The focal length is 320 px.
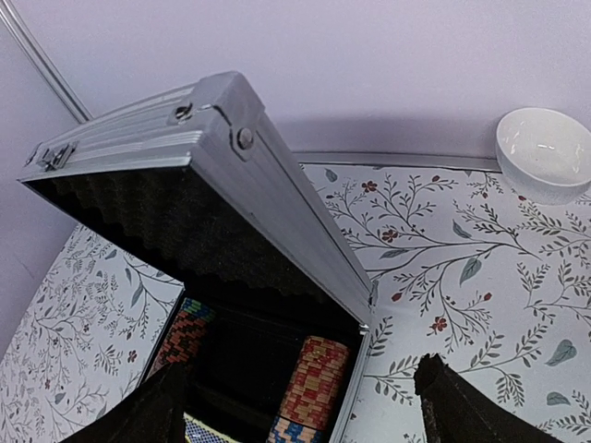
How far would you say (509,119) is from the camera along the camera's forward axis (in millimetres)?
270

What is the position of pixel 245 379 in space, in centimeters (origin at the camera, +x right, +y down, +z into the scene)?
(-4.6, 14.0, 25.0)

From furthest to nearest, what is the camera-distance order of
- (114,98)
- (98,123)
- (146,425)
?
(114,98), (98,123), (146,425)

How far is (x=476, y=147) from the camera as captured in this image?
33.8cm

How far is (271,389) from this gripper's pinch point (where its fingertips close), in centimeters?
17.3

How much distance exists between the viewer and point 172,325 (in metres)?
0.30

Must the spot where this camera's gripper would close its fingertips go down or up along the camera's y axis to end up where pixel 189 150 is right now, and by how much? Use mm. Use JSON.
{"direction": "up", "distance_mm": 69}

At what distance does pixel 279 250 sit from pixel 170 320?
244 mm

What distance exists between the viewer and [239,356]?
10.46 inches

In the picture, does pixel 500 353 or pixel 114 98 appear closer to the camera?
pixel 500 353

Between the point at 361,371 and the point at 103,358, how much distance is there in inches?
13.16

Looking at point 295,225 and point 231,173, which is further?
point 295,225

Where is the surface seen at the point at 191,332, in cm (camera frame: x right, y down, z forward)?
(-10.0, 10.7, 27.5)

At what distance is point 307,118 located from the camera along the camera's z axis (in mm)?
414

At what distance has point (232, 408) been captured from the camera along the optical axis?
0.23 meters

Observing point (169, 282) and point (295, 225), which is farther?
point (169, 282)

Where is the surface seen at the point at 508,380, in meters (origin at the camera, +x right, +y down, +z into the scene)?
(0.167, 0.127, 0.188)

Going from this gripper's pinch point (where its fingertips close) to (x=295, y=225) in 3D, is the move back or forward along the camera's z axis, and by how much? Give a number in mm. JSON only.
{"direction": "forward", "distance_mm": 20}

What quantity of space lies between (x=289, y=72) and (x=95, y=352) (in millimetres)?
455

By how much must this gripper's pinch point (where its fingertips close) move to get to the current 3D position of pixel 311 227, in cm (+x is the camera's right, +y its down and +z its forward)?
(0.4, -4.9, 3.2)

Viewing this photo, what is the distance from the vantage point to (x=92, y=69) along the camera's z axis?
474mm

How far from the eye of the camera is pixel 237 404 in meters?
0.23

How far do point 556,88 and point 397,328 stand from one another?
29.8cm

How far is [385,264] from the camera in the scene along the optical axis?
0.970 feet

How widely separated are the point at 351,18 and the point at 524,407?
0.39m

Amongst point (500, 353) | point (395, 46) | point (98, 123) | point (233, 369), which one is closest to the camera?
point (98, 123)

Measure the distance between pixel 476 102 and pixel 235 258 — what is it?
30.1 cm
